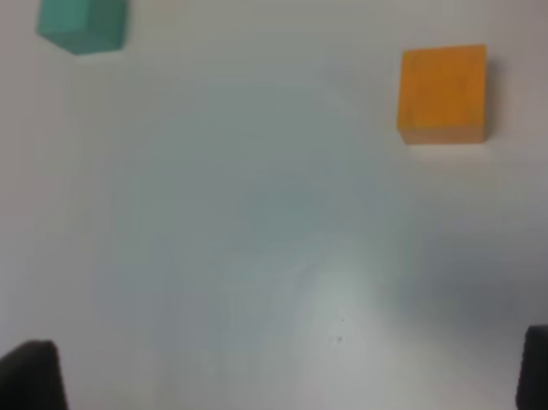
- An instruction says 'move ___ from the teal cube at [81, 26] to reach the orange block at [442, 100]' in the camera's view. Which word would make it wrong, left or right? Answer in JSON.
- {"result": "left"}
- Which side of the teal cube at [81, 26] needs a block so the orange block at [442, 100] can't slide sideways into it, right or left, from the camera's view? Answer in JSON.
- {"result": "right"}
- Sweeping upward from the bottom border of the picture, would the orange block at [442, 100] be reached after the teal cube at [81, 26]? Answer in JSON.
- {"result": "no"}
